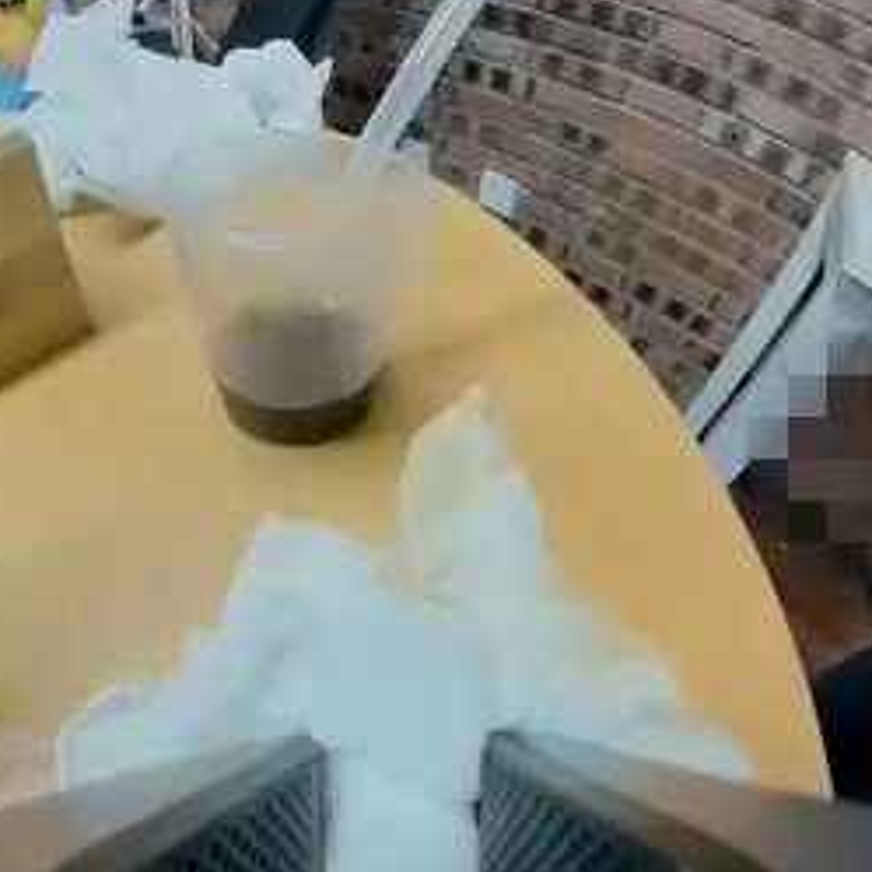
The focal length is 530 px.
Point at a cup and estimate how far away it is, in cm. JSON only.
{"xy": [323, 246], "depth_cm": 12.7}
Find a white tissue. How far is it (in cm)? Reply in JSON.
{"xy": [124, 117], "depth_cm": 22.3}
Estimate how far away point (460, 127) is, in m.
1.093
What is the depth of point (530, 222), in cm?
114.3
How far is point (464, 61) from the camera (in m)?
0.980
